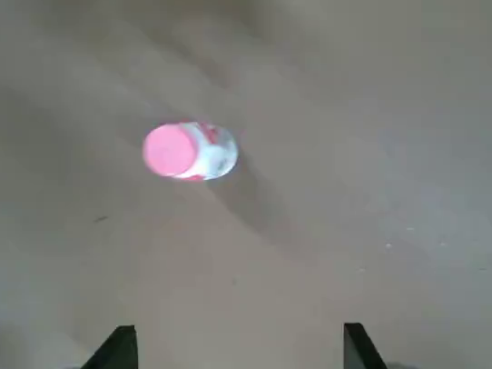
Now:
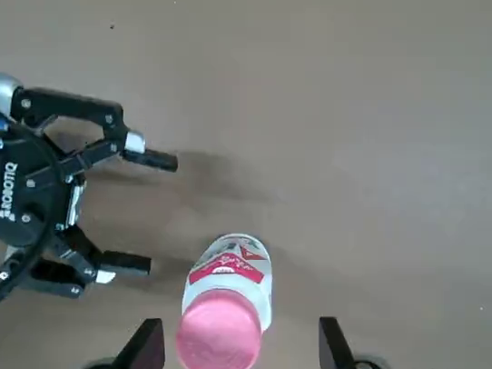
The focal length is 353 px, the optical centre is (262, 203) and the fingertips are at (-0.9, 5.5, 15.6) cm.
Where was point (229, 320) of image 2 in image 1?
[179, 143]
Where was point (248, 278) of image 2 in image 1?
[206, 135]
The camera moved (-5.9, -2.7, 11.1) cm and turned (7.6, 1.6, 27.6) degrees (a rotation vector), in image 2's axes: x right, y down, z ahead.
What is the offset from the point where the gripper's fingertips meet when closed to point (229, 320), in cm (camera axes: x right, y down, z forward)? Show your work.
Same point in image 1: (179, 143)
Lens distortion: small
With the camera's turn undone = (179, 143) rotated by (-7.6, -1.6, -27.6) degrees = (162, 236)
Parallax in y = 236 - 320 = -84 px
Pixels from centre = 236 - 203 = 33 px
Depth = (focal length * move down - pixels from centre * move ahead) / parallax = (353 * (-2.7) - 33 * 11.1) / (-84) = (-953.1 - 366.3) / (-84) = -1319.4 / (-84) = 15.7 cm
Right of the camera = (x - centre x) * depth / focal length = (229 - 262) * 15.7 / 353 = -1.5 cm
Down from the camera = (y - centre y) * depth / focal length = (320 - 203) * 15.7 / 353 = 5.2 cm
Offset = (right, down, depth) - fingertips = (-1.5, 5.2, 15.7) - (-0.9, 5.5, 15.6) = (-0.6, -0.3, 0.1) cm
Would closing now pinch that exact spot? yes
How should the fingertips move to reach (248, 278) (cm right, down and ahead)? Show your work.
Same point in image 1: (206, 135)
Lens distortion: small
With the camera's turn undone = (206, 135) rotated by (-7.6, -1.6, -27.6) degrees = (183, 216)
Parallax in x = 183 - 248 = -65 px
Pixels from centre = 183 - 262 = -79 px
Depth = (focal length * move right - pixels from centre * move ahead) / parallax = (353 * (-5.9) - (-79) * 11.1) / (-65) = (-2082.7 - (-876.9)) / (-65) = -1205.8 / (-65) = 18.6 cm
Right of the camera = (x - centre x) * depth / focal length = (248 - 262) * 18.6 / 353 = -0.7 cm
Down from the camera = (y - centre y) * depth / focal length = (278 - 203) * 18.6 / 353 = 4.0 cm
Offset = (right, down, depth) - fingertips = (-0.7, 4.0, 18.6) - (-0.9, 5.5, 15.6) = (0.2, -1.5, 3.0) cm
Would closing now pinch that exact spot? no
